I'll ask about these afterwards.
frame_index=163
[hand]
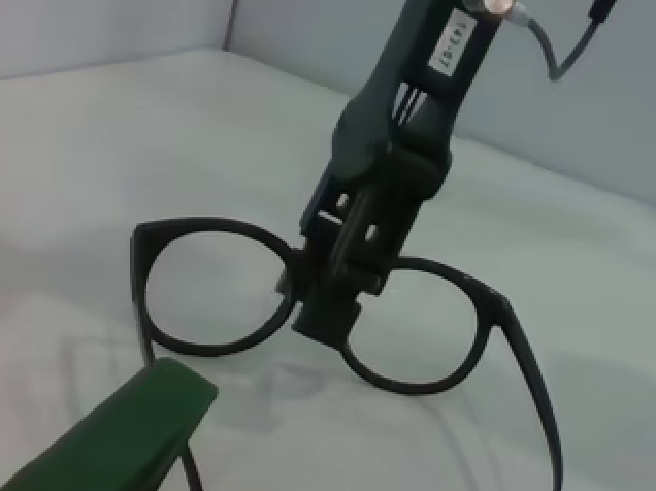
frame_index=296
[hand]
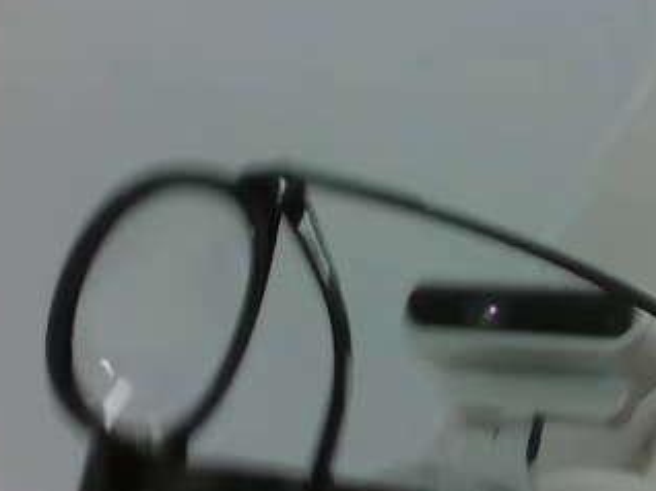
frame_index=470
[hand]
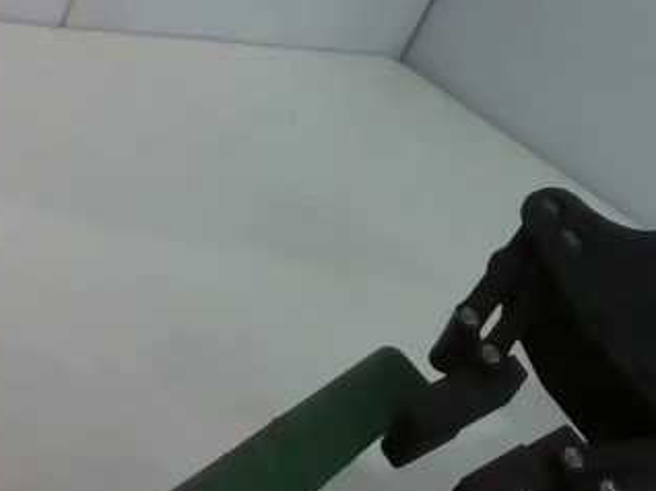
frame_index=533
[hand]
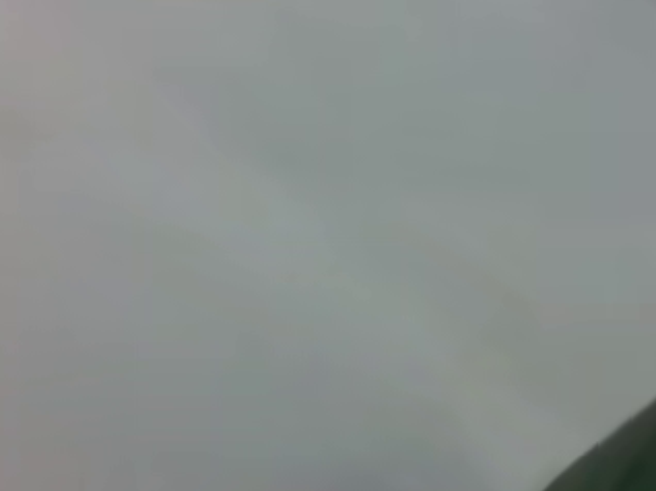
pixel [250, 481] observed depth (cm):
30.9
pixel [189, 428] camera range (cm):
31.6
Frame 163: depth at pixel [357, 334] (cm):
53.7
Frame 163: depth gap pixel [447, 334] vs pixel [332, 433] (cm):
11.0
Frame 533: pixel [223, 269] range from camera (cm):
38.2
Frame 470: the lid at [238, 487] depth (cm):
21.7
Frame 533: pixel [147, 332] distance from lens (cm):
34.2
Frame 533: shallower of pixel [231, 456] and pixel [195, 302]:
pixel [231, 456]
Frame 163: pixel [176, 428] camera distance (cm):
26.9
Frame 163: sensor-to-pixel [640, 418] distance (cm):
53.1
